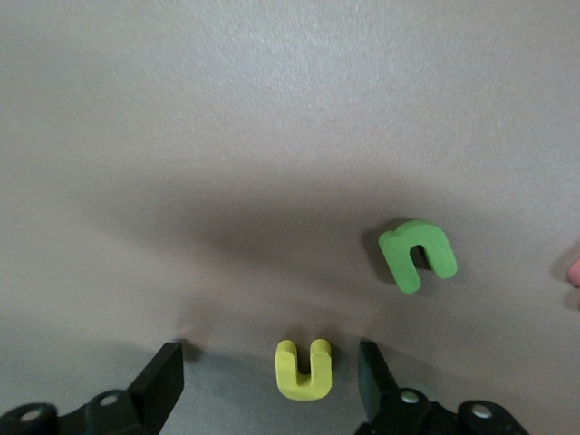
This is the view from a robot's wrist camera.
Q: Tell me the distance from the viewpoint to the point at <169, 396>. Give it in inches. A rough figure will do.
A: 5 inches.
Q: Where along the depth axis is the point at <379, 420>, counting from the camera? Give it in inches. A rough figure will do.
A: 4 inches.
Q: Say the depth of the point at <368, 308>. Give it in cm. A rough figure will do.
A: 14 centimeters.
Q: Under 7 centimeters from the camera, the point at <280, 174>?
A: No.
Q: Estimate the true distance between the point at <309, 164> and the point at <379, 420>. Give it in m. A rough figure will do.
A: 0.08 meters.
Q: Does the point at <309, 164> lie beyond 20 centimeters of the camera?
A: No.
